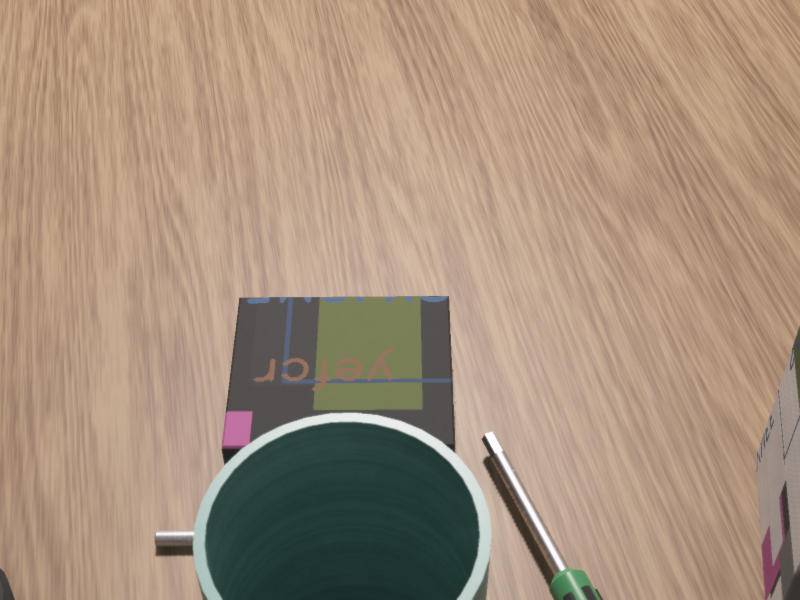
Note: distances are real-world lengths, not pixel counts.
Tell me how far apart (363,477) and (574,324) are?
17.9 centimetres

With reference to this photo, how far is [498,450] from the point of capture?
463mm

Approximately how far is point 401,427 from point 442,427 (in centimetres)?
10.3

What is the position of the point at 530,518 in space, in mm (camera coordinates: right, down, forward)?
(46, 78, 442)

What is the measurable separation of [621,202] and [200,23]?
0.26m

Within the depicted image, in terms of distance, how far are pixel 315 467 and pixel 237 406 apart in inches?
3.97

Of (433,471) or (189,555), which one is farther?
(189,555)

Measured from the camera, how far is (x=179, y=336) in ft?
1.70

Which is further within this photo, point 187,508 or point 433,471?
point 187,508

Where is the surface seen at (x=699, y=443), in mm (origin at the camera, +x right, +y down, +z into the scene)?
(115, 55, 477)

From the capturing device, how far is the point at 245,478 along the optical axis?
345mm

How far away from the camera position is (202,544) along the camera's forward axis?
0.32 meters

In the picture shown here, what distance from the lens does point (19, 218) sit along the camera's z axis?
22.38 inches

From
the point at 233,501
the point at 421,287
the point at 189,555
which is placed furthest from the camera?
the point at 421,287

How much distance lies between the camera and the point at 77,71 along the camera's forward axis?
64.6 centimetres

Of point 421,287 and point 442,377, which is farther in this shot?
point 421,287

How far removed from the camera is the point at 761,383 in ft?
1.63

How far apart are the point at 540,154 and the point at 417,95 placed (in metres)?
0.07

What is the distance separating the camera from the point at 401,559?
395 millimetres

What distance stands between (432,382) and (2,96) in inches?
11.97

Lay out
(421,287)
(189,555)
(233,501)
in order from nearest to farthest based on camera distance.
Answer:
1. (233,501)
2. (189,555)
3. (421,287)

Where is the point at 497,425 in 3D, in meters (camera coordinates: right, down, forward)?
(0.038, 0.049, 0.484)

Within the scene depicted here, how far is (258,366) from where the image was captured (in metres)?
0.47
